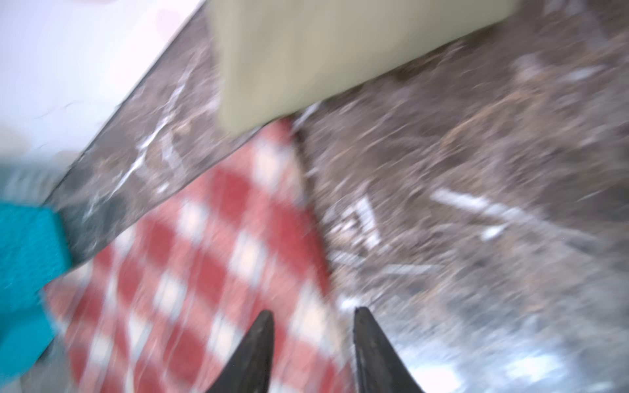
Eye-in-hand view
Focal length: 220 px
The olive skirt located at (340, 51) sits 16.2 cm from the camera.
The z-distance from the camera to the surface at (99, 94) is 35.4 cm.
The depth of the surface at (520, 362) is 13.9 cm.
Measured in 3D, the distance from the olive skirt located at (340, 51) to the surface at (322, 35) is 2.0 cm.
